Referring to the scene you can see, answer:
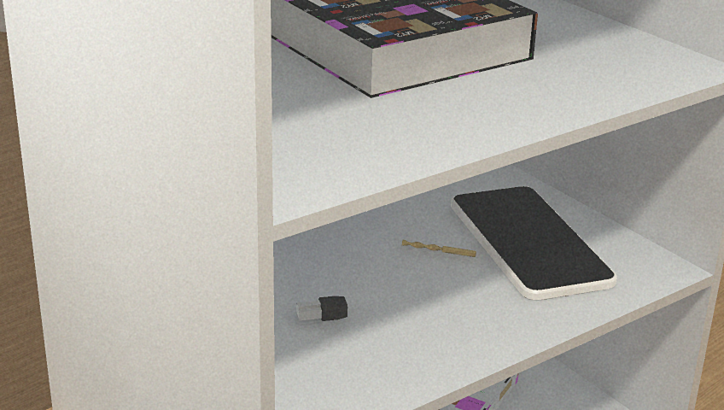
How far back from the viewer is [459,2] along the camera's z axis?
0.77m

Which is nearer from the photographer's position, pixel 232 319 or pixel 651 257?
pixel 232 319

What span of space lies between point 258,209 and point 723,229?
397mm

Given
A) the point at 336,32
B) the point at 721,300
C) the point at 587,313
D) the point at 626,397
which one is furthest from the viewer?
the point at 721,300

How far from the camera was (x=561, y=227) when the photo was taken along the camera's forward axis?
875 mm

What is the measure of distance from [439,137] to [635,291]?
230mm

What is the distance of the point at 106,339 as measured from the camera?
78.7 cm

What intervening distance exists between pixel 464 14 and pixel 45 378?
169.1 cm

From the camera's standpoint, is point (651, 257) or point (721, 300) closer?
point (651, 257)

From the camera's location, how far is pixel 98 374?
2.689 ft

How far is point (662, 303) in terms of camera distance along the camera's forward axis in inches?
31.93

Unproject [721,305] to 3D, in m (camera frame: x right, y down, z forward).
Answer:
(0.337, 0.094, 1.105)

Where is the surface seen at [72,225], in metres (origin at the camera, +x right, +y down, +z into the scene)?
(-0.192, 0.013, 0.783)

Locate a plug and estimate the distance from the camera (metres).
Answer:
[323,308], 0.766 metres

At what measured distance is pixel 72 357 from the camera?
2.819 feet

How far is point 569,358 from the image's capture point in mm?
989

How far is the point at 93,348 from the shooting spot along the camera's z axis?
814 mm

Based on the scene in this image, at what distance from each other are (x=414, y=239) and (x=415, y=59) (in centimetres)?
18.7
